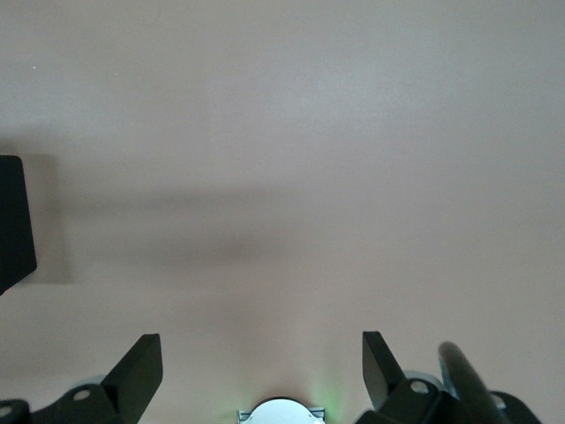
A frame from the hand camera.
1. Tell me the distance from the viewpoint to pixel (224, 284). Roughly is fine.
About 26 inches.
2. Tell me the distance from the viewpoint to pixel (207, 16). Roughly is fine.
About 22 inches.
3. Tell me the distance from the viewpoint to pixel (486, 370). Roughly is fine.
About 28 inches.
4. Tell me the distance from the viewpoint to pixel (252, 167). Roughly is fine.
About 24 inches.
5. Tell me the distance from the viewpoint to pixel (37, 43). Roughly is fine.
About 22 inches.
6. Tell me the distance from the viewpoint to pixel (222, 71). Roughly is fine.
About 23 inches.
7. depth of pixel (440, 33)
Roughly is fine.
About 22 inches.
